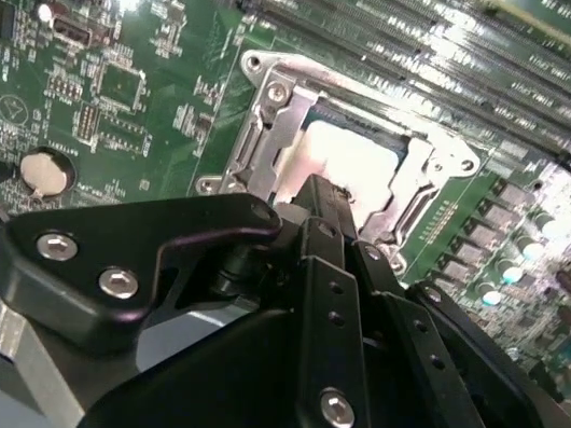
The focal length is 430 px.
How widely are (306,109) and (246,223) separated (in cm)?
7.3

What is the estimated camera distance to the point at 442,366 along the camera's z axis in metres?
0.083

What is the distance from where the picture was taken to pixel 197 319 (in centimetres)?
20.8

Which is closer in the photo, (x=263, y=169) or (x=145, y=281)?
(x=145, y=281)

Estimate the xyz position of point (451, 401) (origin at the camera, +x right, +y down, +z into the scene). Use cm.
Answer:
(2.9, 3.3, 7.4)

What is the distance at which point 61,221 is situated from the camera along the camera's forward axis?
7.6 cm

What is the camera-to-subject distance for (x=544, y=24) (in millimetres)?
149

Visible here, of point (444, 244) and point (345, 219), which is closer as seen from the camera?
point (345, 219)

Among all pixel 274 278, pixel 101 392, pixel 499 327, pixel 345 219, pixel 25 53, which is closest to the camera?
pixel 101 392

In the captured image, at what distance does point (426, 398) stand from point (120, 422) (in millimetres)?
50

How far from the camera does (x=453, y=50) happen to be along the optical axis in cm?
15.4

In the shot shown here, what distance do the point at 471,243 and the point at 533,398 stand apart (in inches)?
4.13

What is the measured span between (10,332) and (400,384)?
0.231 feet

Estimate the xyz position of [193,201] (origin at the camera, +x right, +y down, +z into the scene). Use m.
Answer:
(-0.022, -0.003, 0.101)

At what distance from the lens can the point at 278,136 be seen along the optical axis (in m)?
0.168

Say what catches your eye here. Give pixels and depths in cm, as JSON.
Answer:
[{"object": "socket", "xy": [274, 108], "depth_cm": 16.6}, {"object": "battery", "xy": [44, 170], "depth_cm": 18.4}, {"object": "cpu", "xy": [343, 162], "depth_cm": 17.0}]

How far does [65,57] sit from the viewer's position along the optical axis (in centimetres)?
16.8

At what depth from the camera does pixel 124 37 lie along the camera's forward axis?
16.3 cm
